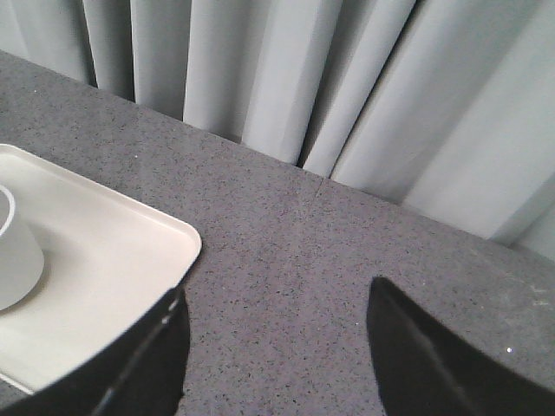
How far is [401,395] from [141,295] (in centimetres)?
38.8

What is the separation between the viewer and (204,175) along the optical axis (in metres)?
0.58

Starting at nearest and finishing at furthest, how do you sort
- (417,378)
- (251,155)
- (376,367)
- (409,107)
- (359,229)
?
(417,378)
(376,367)
(409,107)
(359,229)
(251,155)

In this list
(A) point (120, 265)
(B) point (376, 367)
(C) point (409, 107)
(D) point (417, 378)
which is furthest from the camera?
(C) point (409, 107)

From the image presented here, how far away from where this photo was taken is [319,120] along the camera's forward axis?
603 millimetres

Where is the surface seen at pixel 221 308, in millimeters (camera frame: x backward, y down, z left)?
(-447, 116, 56)

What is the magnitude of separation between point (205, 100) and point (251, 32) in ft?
0.39

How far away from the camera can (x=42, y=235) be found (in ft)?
1.52

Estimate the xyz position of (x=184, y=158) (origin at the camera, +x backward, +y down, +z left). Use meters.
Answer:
(-0.594, -0.056, 0.126)

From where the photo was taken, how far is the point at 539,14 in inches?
17.44

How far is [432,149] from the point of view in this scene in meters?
0.58

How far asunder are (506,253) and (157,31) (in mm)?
567

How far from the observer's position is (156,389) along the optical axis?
84 mm

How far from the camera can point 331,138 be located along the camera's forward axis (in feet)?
1.89

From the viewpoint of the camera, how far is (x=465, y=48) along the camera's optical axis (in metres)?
0.47

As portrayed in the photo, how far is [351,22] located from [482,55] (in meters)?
0.15

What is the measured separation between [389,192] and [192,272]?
12.92 inches

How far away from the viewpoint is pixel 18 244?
0.36 metres

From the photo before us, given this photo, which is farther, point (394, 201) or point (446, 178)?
point (394, 201)

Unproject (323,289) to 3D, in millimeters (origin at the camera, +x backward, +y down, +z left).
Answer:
(-487, 105, -55)

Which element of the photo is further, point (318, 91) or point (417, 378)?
point (318, 91)

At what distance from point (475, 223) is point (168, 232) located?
1.361 feet

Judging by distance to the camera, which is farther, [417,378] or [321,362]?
[321,362]
